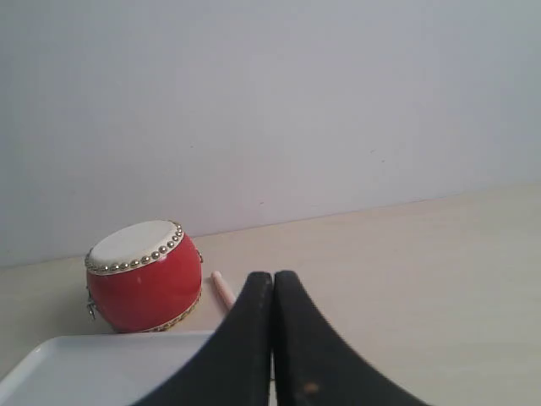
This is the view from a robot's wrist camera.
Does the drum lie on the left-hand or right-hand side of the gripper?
Pretty sure it's left.

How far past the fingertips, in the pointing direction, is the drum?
About 32.7 cm.

